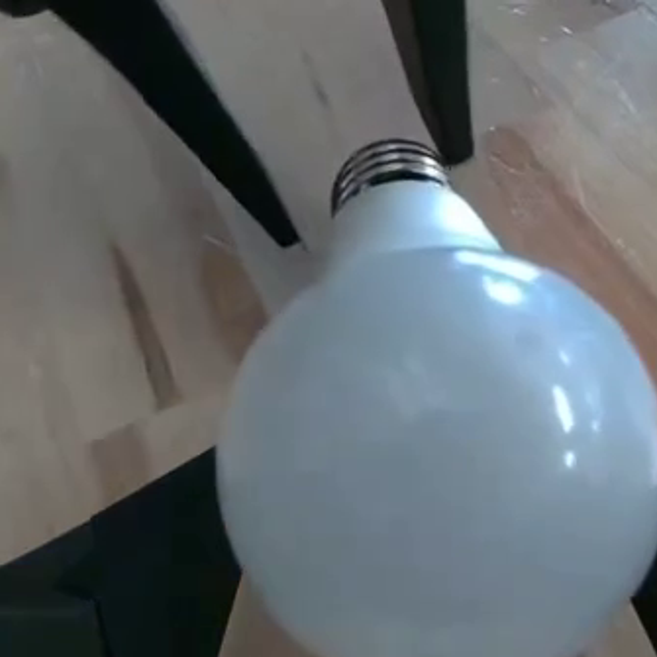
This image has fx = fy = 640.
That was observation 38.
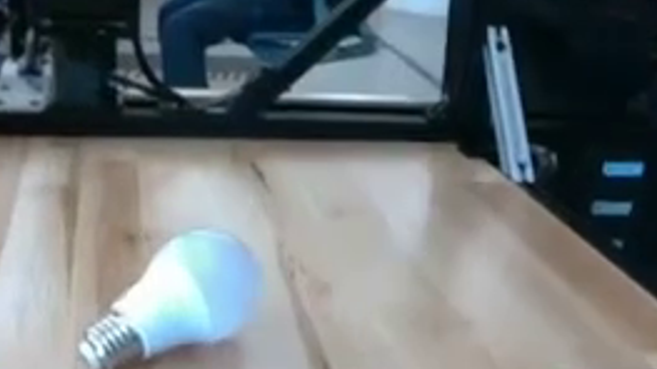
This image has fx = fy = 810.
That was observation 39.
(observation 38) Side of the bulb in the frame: right.
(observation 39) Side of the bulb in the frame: left.
